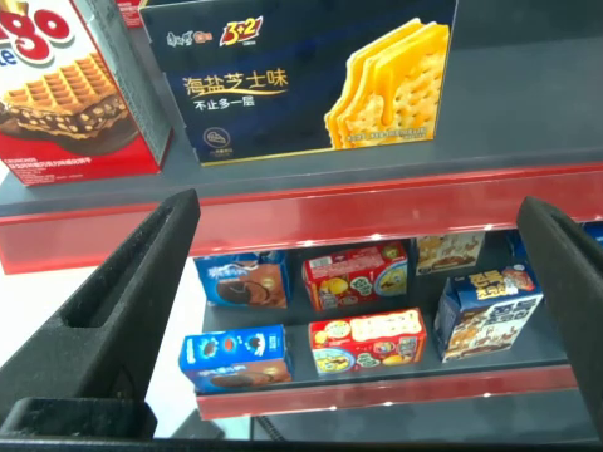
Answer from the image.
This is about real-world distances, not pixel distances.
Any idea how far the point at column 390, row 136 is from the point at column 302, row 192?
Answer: 2.6 inches.
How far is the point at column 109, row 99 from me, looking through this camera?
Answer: 8.9 inches.
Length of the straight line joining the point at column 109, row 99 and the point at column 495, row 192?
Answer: 9.0 inches.
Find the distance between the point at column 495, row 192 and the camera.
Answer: 9.7 inches.
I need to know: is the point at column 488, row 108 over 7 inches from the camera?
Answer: Yes.
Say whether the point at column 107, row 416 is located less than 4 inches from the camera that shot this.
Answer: Yes.
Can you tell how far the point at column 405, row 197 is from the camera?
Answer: 9.7 inches.
